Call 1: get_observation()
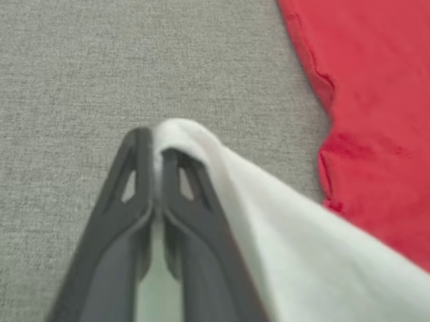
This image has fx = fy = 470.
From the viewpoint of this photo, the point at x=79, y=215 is 171 millimetres away.
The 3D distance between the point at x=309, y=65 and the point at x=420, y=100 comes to 54 millimetres.
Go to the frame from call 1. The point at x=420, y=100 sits 235 millimetres from the camera.
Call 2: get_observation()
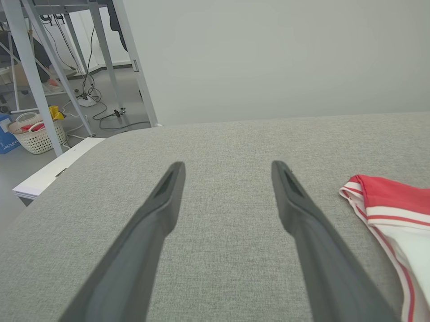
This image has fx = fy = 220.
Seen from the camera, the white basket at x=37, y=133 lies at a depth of 1173 millimetres.
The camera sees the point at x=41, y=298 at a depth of 201 millimetres.
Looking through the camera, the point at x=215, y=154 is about 340 millimetres away.
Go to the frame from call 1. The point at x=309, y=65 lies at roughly 234 millimetres from the camera.
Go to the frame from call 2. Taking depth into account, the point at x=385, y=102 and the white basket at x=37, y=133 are 1556 millimetres apart.
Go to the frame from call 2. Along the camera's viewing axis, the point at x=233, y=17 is 527 millimetres out.
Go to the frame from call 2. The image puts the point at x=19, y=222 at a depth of 300 millimetres.
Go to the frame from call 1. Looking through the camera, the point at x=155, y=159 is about 89 millimetres away.
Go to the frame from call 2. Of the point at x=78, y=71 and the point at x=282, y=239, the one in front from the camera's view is the point at x=282, y=239.
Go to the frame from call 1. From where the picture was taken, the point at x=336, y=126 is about 205 millimetres away.
